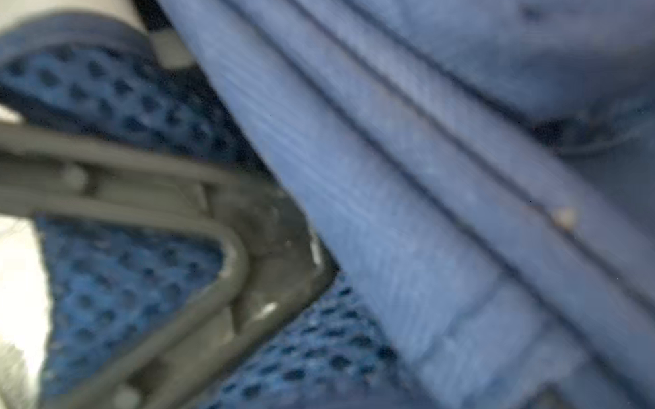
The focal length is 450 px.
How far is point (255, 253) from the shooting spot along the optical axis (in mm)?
63

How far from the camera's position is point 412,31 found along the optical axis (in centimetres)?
5.4

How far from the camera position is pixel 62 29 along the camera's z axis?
0.057 meters

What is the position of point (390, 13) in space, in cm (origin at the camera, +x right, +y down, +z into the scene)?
(0.8, -2.1, 5.4)

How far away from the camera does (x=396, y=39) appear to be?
53 mm

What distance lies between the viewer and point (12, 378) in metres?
0.205

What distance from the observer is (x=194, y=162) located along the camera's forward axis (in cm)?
6.0

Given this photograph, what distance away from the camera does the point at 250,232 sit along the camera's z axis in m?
0.063

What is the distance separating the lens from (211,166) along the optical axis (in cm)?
6.1

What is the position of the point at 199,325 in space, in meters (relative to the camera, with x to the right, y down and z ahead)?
(-0.016, 0.015, 0.059)

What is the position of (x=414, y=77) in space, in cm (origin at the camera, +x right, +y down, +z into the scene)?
(1.0, -1.3, 5.0)

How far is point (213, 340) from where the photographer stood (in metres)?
0.059
